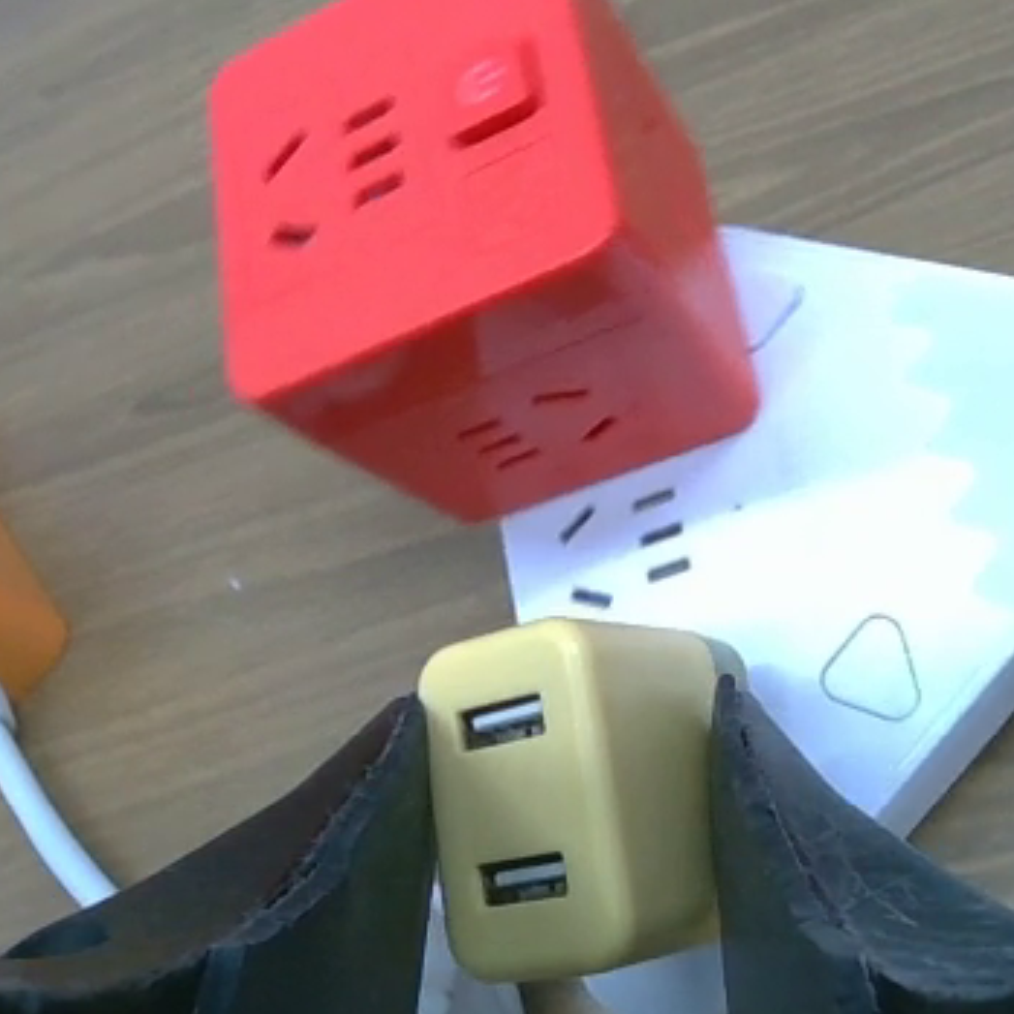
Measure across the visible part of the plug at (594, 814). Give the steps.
Actual size ≈ 4.0 cm
Edges: (573, 623), (612, 966)
Size in pixels = √((612 - 573)² + (966 - 623)²) = 345 px
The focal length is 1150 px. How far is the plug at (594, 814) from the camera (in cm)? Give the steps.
Distance = focal length × actual size / size in pixels = 1150 × 4.0 / 345 = 13.3 cm
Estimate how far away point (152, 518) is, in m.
0.263
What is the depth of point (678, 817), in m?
0.143
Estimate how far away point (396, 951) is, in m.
0.109
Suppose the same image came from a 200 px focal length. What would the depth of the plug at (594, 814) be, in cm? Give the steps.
Distance = focal length × actual size / size in pixels = 200 × 4.0 / 345 = 2.3 cm
